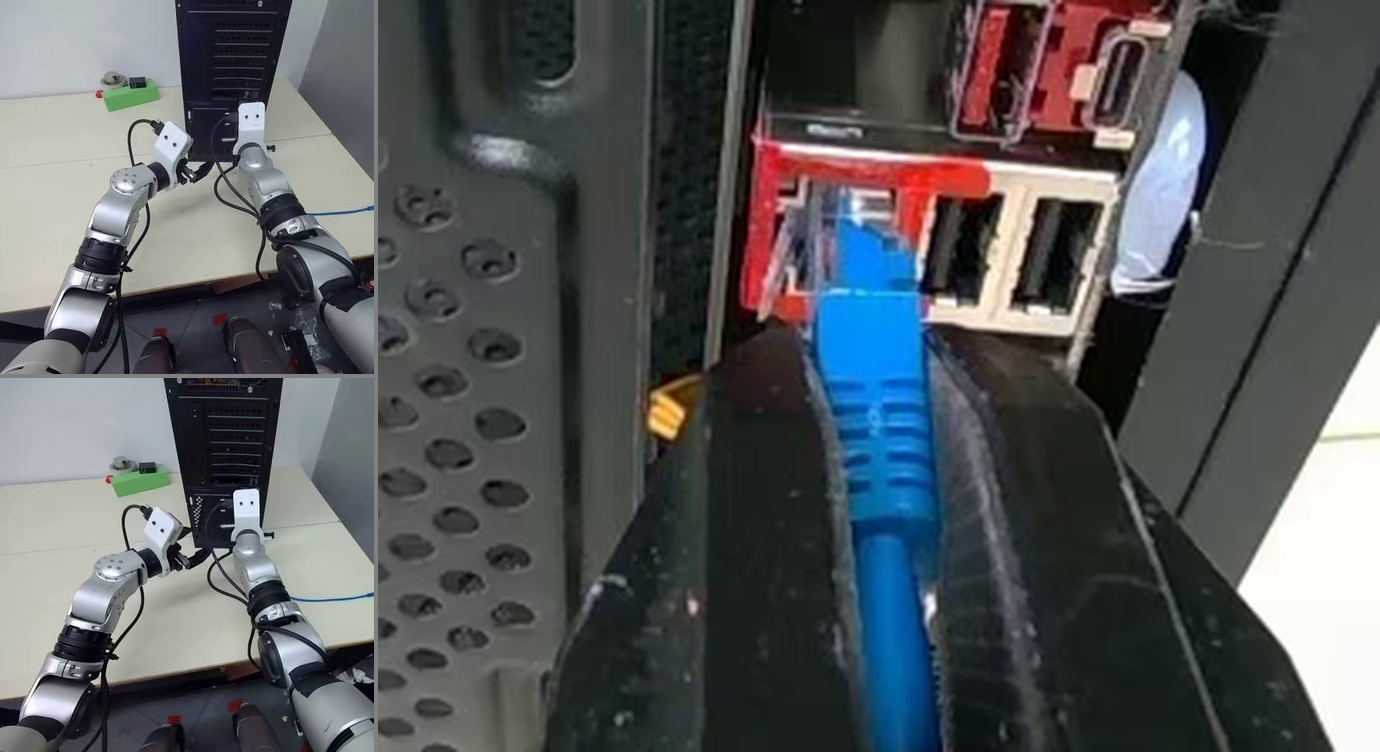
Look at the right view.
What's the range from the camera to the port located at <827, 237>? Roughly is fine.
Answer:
0.11 meters
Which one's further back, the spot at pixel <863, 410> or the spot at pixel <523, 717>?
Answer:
the spot at pixel <523, 717>
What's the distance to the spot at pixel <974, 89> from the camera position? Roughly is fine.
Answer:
0.11 meters
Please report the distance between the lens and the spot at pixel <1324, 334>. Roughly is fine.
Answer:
0.13 meters
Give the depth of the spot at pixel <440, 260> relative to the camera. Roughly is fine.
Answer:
0.11 meters
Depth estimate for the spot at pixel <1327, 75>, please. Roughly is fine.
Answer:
0.11 meters
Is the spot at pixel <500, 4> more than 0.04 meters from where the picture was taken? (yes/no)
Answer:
yes
